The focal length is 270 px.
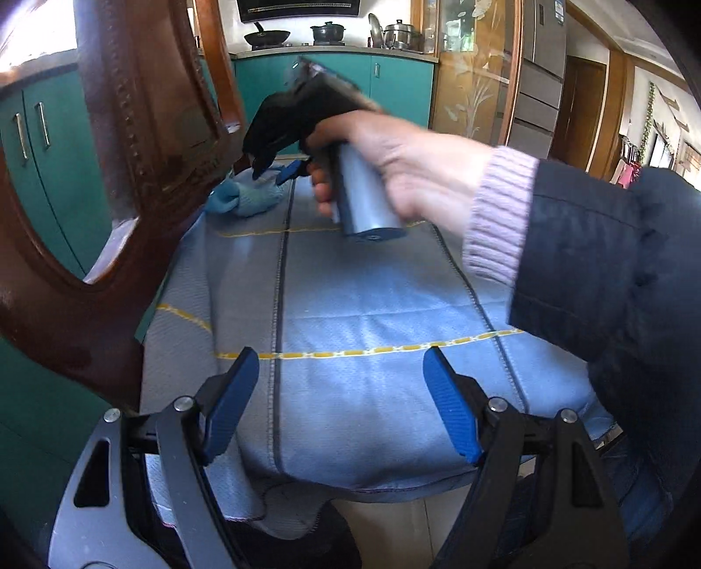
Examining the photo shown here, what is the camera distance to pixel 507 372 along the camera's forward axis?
16.0 centimetres

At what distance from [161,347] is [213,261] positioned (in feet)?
0.459

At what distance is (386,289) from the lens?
0.223m

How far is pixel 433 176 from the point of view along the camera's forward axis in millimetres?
132

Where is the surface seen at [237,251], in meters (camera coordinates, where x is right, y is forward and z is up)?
(-0.106, 0.262, 0.031)

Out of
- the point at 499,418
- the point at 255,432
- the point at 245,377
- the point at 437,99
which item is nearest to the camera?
the point at 499,418

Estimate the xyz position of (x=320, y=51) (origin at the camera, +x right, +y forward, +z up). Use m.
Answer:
(-0.119, 1.173, 1.377)

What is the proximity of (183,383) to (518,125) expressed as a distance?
2.179 meters

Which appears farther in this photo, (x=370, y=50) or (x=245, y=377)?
(x=370, y=50)

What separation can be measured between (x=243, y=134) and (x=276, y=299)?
0.881 ft

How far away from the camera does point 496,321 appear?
0.194m

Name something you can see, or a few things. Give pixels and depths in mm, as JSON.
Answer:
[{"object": "blue cloth", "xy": [373, 307], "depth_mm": 210}]

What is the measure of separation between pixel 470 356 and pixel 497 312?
0.055 m

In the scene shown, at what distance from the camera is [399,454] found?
129 millimetres

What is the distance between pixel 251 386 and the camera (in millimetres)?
102

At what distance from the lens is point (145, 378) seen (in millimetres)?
108

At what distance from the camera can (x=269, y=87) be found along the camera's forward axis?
1.297 m

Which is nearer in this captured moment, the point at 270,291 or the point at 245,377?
the point at 245,377
